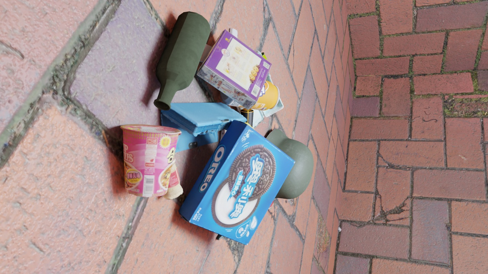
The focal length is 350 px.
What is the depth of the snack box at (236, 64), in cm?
82.1
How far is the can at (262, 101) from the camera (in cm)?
89.9
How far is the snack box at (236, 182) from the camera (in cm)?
79.3
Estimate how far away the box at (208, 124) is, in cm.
76.9
